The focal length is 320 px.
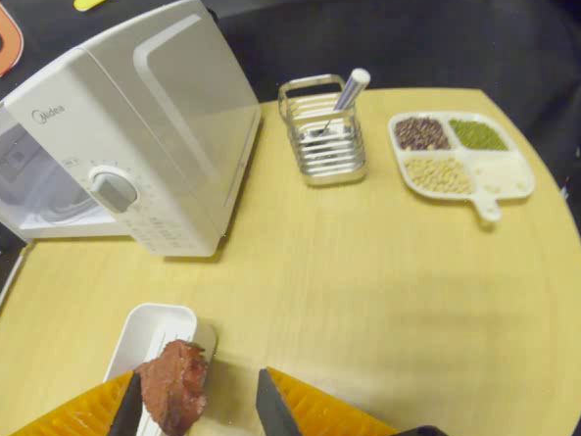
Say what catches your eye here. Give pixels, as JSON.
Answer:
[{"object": "white rectangular tray", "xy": [152, 355]}]

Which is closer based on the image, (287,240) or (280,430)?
(280,430)

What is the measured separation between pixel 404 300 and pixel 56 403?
0.387 meters

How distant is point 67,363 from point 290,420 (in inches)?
12.81

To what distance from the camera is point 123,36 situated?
0.180m

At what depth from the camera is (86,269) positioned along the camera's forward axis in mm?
357

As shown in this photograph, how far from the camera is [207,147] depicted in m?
0.286

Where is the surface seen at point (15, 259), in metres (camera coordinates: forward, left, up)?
(0.386, 0.469, -0.071)

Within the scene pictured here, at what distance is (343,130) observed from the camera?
1.188ft

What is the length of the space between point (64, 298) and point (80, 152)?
27.2cm

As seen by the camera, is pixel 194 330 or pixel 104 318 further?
pixel 104 318

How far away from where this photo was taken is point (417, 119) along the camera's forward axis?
388mm

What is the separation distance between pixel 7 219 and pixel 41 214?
0.221 ft

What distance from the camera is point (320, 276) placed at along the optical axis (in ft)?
0.937

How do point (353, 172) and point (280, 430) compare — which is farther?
point (353, 172)

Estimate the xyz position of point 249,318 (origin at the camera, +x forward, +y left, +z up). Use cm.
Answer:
(27.0, 3.4, -10.3)

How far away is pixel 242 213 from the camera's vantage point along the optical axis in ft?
1.203

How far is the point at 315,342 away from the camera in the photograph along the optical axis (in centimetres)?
24.3
